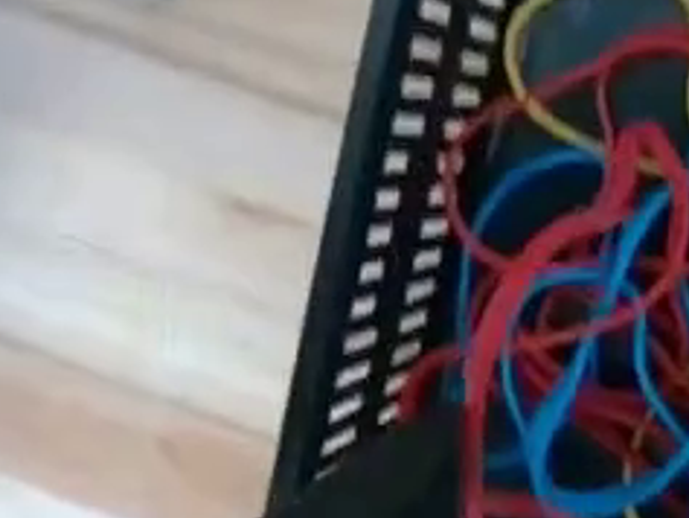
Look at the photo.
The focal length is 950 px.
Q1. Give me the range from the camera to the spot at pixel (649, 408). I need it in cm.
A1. 18.8

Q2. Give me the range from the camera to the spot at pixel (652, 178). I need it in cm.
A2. 18.9

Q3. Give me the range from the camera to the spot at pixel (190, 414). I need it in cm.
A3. 24.0

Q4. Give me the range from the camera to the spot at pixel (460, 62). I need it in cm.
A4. 18.3

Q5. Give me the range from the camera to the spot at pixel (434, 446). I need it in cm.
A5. 9.2

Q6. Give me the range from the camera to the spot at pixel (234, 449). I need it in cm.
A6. 23.8

